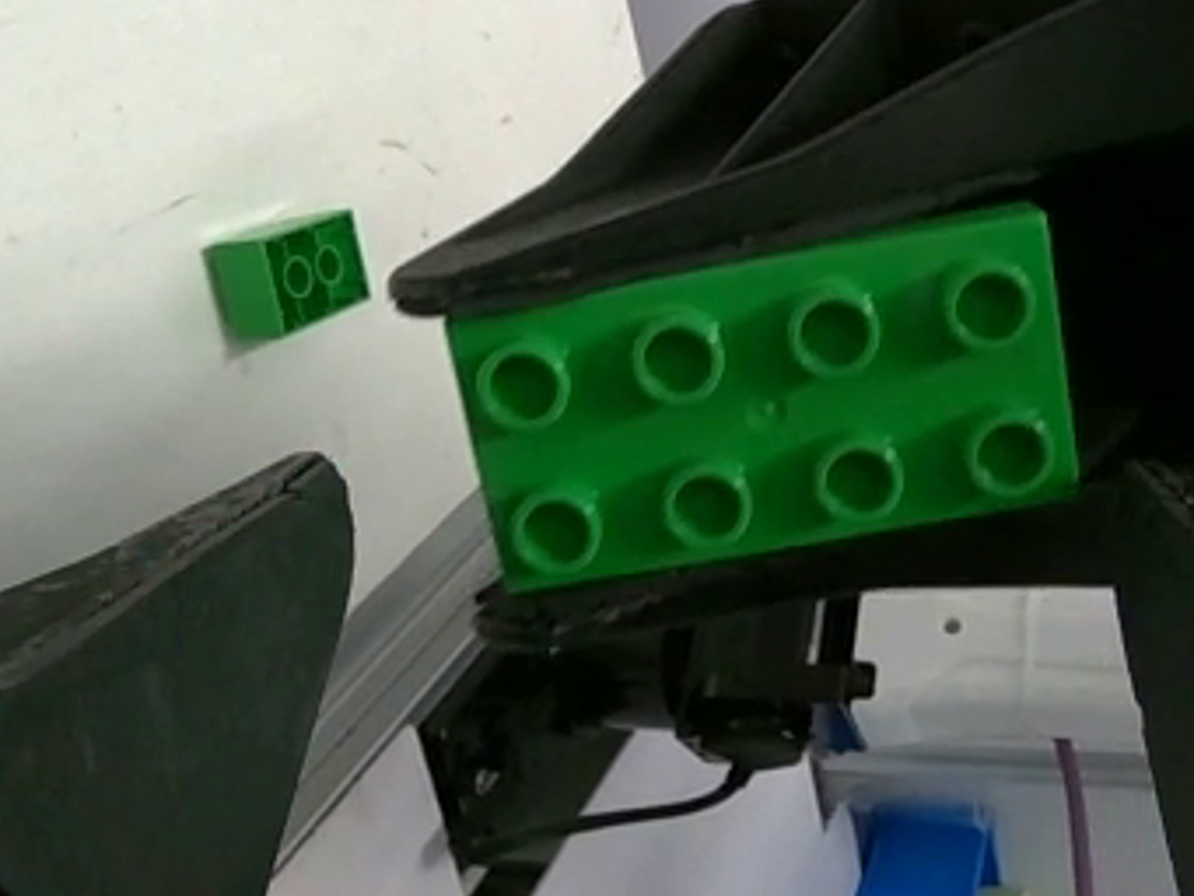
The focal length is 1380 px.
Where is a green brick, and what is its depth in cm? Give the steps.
Position in the image: (772, 400)
Edge pixels: (482, 466), (1061, 344)
Apparent size = √((1061 - 482)² + (466 - 344)²) = 592 px
True size ≈ 6.1 cm
Depth = focal length · true size / apparent size = 1380 · 6.1 / 592 = 14.2 cm
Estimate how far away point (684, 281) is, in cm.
14.1
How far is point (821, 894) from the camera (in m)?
0.93
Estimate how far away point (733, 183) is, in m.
0.14
